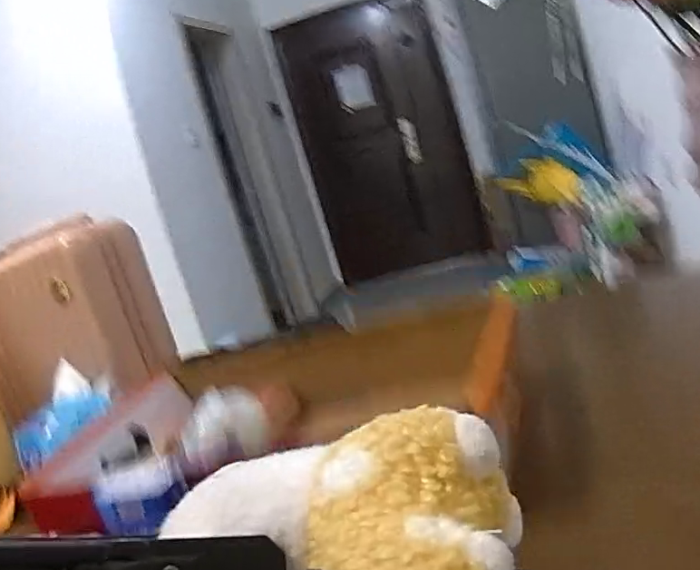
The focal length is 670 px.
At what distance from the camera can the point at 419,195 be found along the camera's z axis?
4953mm

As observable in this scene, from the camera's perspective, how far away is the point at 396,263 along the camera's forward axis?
200.66 inches

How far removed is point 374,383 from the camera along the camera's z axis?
564 mm

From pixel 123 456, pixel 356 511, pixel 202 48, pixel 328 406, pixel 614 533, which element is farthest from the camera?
pixel 202 48

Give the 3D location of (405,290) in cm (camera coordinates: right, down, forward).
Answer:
(37.5, 3.9, 457.7)

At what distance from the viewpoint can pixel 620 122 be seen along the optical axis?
243.3 cm

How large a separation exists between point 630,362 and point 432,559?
1.363 feet

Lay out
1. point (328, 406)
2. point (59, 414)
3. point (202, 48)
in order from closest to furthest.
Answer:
point (328, 406)
point (59, 414)
point (202, 48)

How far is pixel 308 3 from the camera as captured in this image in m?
4.76

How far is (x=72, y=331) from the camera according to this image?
2.379ft

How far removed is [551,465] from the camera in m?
0.38

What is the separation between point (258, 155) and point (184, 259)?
1427 millimetres

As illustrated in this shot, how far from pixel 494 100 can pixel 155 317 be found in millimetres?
2564

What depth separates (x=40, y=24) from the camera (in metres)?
2.91

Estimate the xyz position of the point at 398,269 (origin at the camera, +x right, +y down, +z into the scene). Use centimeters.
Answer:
(36.2, -12.1, 510.4)

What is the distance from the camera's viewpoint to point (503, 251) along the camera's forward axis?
4.62m

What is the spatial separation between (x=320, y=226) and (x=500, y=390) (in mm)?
4805

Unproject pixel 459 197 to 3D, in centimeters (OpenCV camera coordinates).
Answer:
(78.4, -65.4, 489.8)

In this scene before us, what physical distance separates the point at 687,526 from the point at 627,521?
32 millimetres

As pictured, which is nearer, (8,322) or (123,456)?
(123,456)

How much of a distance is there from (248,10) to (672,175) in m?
3.85

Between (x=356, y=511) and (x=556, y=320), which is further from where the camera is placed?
(x=556, y=320)
